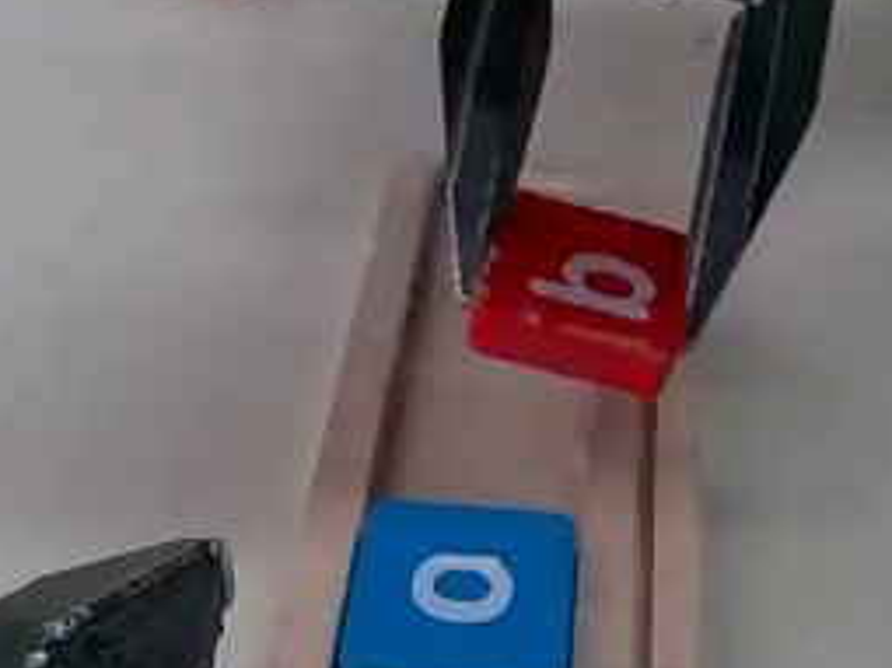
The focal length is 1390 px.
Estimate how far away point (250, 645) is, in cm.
19.2
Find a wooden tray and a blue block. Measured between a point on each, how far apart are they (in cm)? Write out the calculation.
Wooden tray: pixel (439, 417), depth ≈ 22.3 cm
Blue block: pixel (459, 592), depth ≈ 19.4 cm
Difference in the image plane ≈ 2.7 cm
Depth difference = 22.3 - 19.4 = 2.9 cm
Straight-line distance = √(difference in the image plane² + depth difference²) = √(2.7² + 2.9²) = 4.0 cm
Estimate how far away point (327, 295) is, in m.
0.242
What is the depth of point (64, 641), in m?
0.075
